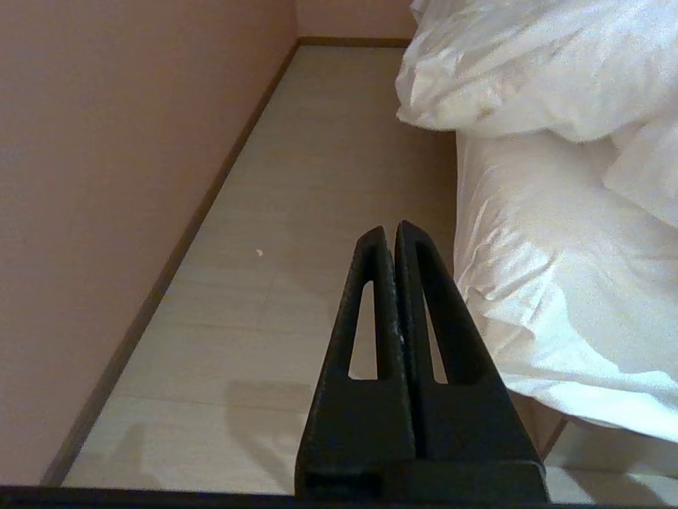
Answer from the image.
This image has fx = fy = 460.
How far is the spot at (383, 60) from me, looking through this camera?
About 215.0 cm
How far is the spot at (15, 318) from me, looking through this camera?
About 71.9 cm
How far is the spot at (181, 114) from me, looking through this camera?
About 119.3 cm
